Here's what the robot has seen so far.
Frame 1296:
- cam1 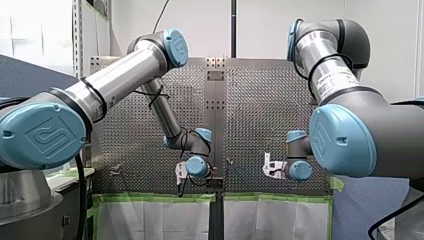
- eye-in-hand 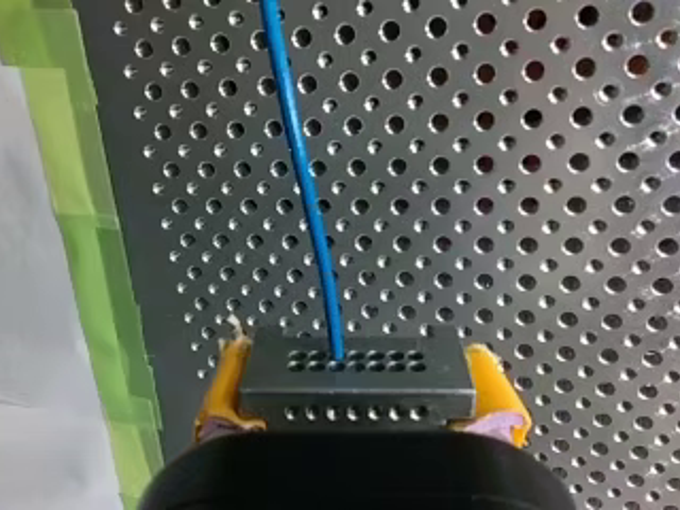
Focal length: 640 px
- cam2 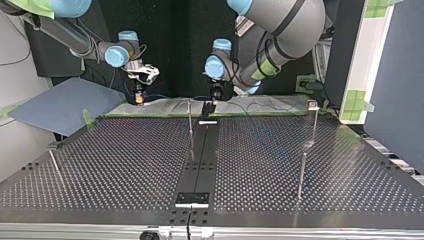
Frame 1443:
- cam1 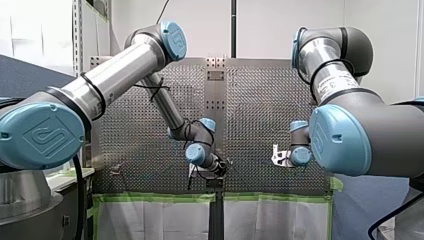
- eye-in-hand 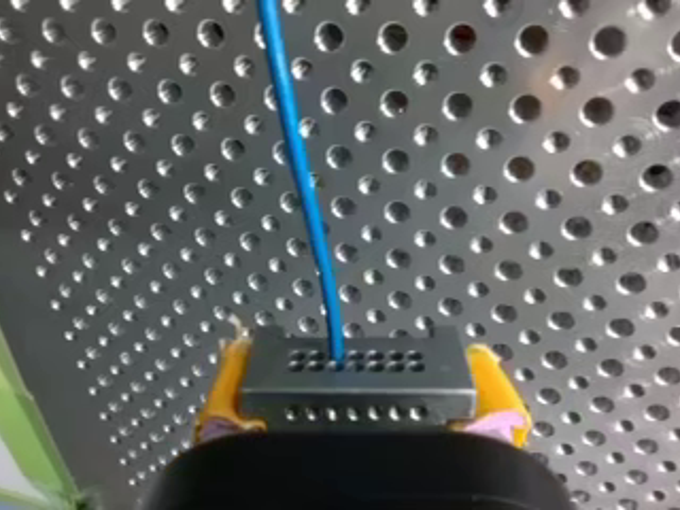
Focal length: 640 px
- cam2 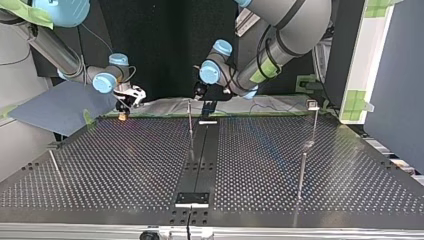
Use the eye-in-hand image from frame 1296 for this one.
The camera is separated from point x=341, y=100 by 0.298 meters.
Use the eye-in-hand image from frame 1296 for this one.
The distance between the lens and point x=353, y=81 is 0.296 meters.
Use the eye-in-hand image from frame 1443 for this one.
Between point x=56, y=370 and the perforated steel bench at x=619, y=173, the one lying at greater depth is point x=56, y=370.
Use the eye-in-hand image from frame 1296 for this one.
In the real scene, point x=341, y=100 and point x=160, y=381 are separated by 0.219 meters, point to point.
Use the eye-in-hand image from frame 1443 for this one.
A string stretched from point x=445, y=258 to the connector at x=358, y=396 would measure 0.140 meters.
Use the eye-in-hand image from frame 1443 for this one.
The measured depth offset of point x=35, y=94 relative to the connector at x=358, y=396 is 0.142 meters.
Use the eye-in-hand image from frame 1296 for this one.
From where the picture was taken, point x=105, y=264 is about 0.375 meters away.
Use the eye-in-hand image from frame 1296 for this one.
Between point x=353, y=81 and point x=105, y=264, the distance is 0.184 meters.
